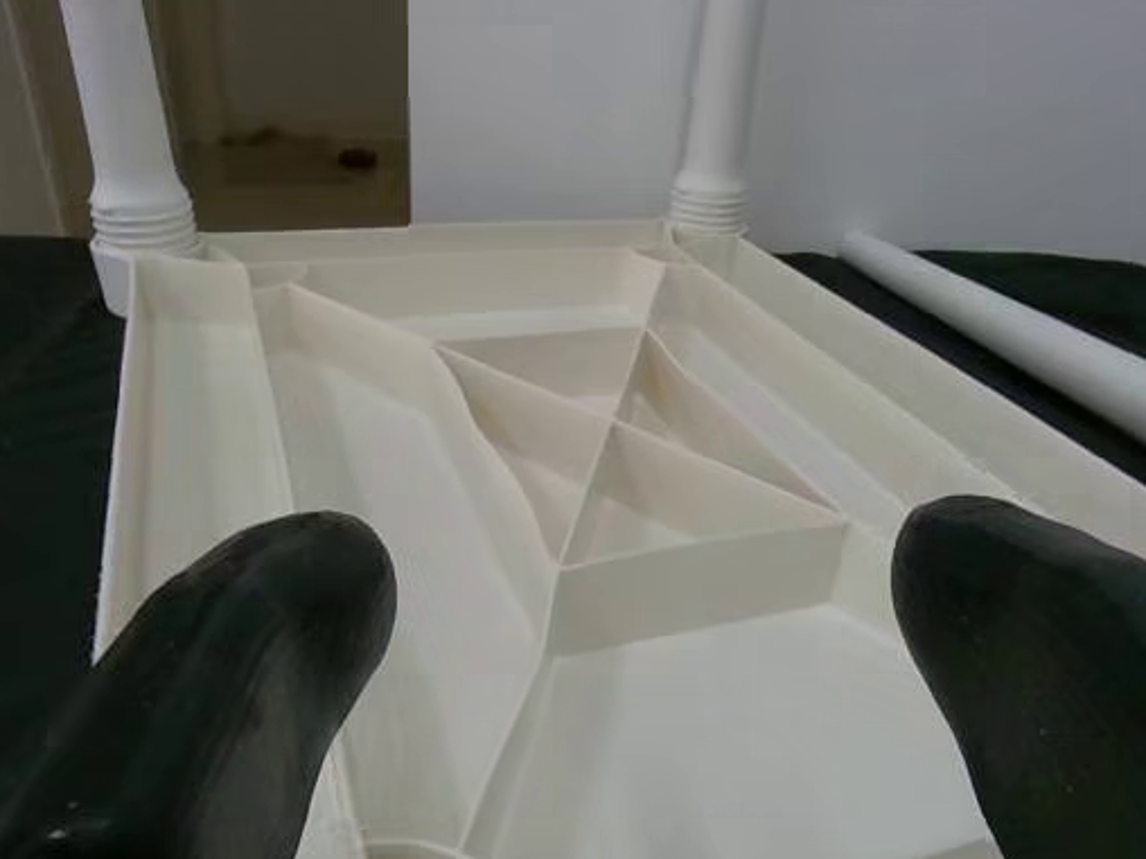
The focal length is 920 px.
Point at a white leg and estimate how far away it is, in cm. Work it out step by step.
Location: (711, 190)
Opposite edges: (694, 88), (753, 94)
Size in pixels = √((753 − 694)² + (94 − 88)²) = 59 px
True size ≈ 3.2 cm
Depth = focal length × true size / size in pixels = 920 × 3.2 / 59 = 49.9 cm
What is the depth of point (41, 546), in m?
0.268
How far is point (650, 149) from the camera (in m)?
0.576
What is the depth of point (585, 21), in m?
0.533
